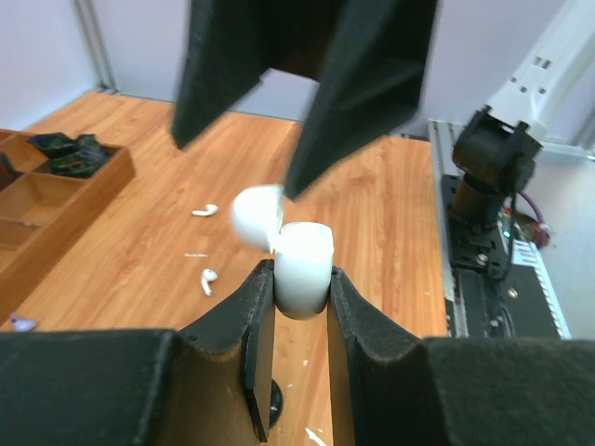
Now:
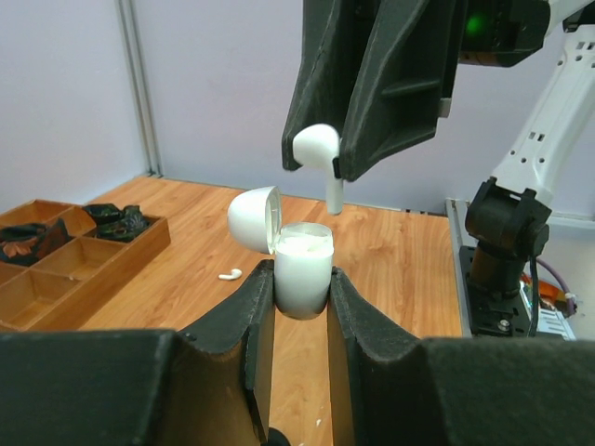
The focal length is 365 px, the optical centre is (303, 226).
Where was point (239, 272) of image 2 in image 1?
[215, 208]
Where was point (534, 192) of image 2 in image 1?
[527, 126]
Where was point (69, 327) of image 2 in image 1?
[34, 278]
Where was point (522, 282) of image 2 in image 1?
[500, 214]
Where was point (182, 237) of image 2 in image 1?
[148, 167]
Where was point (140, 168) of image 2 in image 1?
[90, 82]
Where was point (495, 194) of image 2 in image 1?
[487, 125]
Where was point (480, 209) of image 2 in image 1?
[469, 140]
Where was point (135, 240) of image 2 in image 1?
[95, 175]
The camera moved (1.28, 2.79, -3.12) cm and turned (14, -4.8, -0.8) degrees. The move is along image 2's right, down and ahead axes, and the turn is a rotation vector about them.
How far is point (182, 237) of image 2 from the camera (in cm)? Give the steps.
Match in image 1: (148, 167)
Lens distortion: small
Without the rotation = (148, 167) rotated by (-14, 4.8, 0.8) degrees = (185, 255)
Disparity in y = 255 - 237 = 18 px
Pixels from centre = 255 - 226 = 29 px
Depth = (focal length * move down - pixels from centre * move ahead) / disparity = (365 * 2.79 - 29 * (-3.12)) / 18 = (1018.35 - (-90.48)) / 18 = 1108.83 / 18 = 61.6 cm
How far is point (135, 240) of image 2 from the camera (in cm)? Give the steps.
Match in image 1: (95, 175)
Lens distortion: small
Without the rotation = (95, 175) rotated by (-14, 4.8, 0.8) degrees = (135, 262)
Disparity in y = 262 - 240 = 22 px
Pixels from centre = 262 - 226 = 36 px
Depth = (focal length * move down - pixels from centre * move ahead) / disparity = (365 * 2.79 - 36 * (-3.12)) / 22 = (1018.35 - (-112.32)) / 22 = 1130.67 / 22 = 51.4 cm
